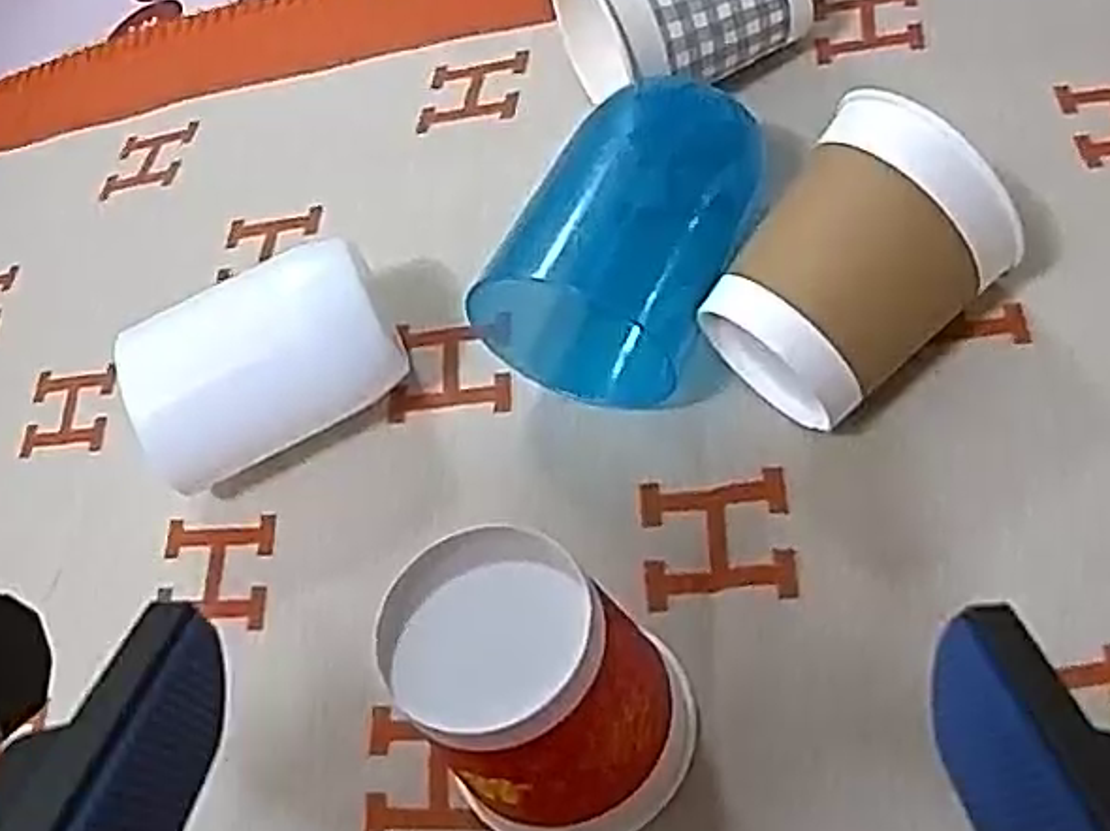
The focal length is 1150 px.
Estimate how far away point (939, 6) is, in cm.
45.8
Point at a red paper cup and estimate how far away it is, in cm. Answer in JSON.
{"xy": [557, 719], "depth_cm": 24.5}
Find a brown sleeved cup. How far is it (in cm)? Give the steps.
Pixel: (892, 226)
Opposite edges: (776, 206), (947, 325)
Size in the image = sqrt((947 - 776)**2 + (325 - 206)**2) = 208 px
Actual size ~ 6.2 cm
Distance = focal length * actual size / size in the image = 1150 * 6.2 / 208 = 34.3 cm
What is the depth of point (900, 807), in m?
0.273
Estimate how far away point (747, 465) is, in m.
0.351
